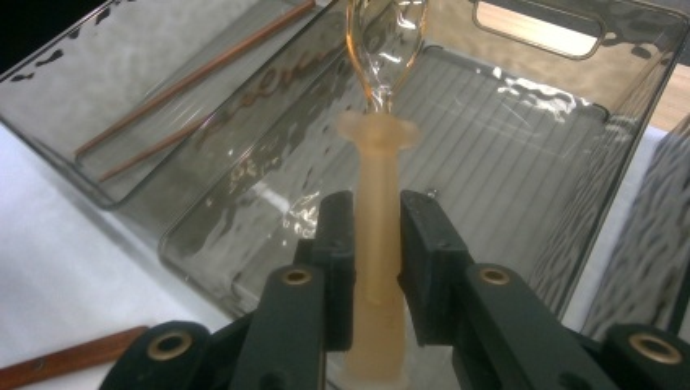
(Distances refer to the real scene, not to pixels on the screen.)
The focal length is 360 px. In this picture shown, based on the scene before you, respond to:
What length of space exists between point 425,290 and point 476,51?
0.870 feet

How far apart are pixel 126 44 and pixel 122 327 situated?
8.47 inches

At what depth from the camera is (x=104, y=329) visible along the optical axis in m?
0.221

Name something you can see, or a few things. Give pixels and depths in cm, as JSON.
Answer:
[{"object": "utensil", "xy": [375, 163], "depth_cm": 8.9}]

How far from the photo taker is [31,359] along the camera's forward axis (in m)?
0.215

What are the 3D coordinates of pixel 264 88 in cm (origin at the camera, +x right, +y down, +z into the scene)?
(-4.8, -6.4, 21.1)

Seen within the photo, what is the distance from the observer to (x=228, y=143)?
20.8 centimetres

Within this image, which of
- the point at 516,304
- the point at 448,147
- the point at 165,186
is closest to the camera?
the point at 516,304

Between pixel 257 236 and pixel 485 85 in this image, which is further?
pixel 485 85

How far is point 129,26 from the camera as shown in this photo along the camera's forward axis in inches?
10.83

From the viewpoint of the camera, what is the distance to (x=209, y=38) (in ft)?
1.106

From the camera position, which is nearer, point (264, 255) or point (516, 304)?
point (516, 304)

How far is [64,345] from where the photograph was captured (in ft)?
0.720

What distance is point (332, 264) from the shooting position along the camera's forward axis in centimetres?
7.3

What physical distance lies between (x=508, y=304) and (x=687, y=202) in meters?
0.150

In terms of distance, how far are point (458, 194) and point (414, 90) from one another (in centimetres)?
9.6

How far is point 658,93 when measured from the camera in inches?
6.55

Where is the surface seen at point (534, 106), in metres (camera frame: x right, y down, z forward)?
(0.142, -0.066, 0.263)
